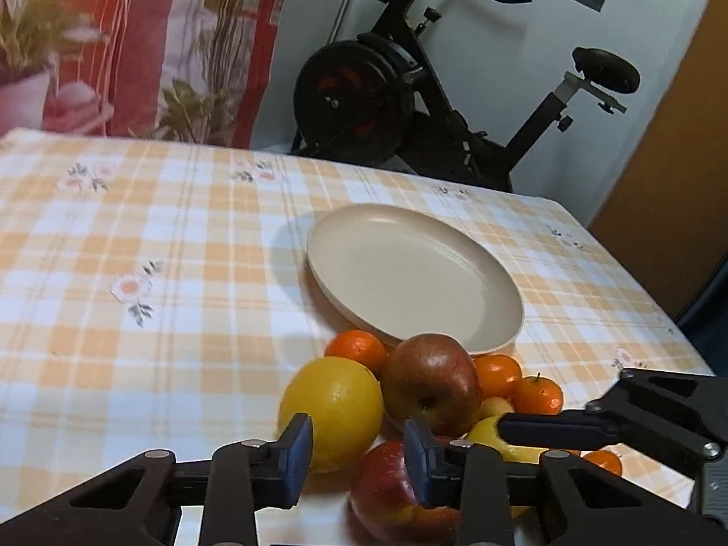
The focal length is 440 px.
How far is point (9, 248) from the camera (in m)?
0.274
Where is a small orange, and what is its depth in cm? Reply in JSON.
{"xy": [499, 372], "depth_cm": 29.4}
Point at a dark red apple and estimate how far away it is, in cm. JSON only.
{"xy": [428, 377], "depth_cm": 23.6}
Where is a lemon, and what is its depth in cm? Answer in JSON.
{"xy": [336, 390], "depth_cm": 21.5}
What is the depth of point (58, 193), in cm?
34.1
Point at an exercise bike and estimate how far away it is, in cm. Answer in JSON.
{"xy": [356, 112], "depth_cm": 137.0}
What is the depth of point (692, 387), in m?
0.161
